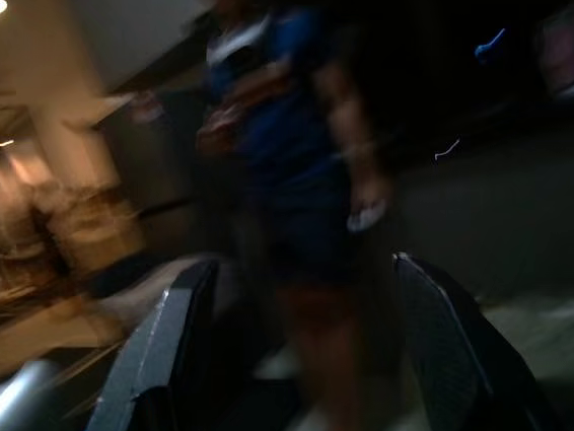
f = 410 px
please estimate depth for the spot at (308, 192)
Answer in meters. roughly 1.040 m
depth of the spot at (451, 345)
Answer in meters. roughly 0.079 m
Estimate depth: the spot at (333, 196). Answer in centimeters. roughly 102.5 cm
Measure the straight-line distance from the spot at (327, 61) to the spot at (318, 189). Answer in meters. roughly 0.310 m
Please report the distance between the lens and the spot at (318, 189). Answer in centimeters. roughly 102.9 cm
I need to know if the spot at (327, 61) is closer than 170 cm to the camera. yes
